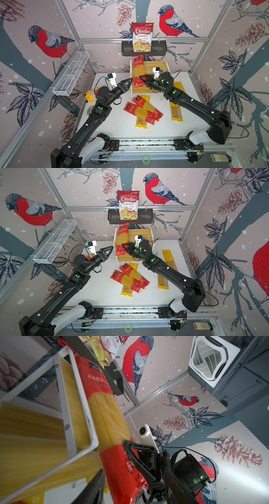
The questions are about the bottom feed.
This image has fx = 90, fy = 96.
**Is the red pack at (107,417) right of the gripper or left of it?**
left

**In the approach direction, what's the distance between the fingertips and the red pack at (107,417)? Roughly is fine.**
about 9 centimeters

